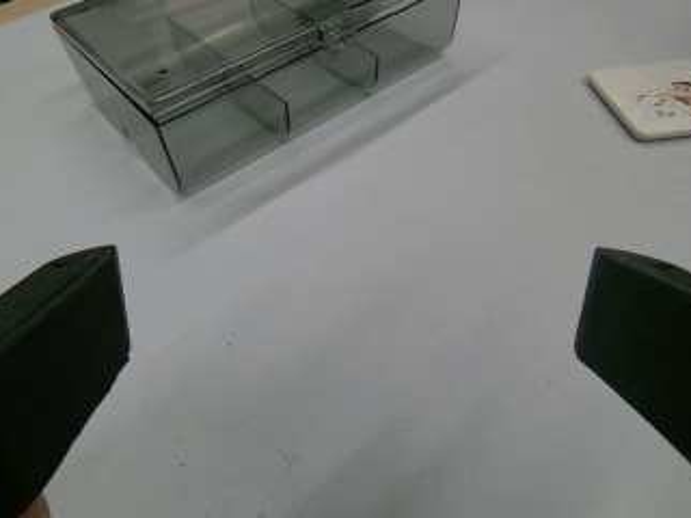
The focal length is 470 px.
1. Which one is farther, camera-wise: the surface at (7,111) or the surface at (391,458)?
the surface at (7,111)
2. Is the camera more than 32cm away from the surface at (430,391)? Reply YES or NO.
NO
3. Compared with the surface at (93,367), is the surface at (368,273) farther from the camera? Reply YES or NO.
YES
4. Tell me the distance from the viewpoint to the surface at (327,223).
approximately 20.6cm
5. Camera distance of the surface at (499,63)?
approximately 27.6cm
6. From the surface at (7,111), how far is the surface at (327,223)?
approximately 21.5cm
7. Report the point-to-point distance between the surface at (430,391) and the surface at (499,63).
approximately 20.5cm
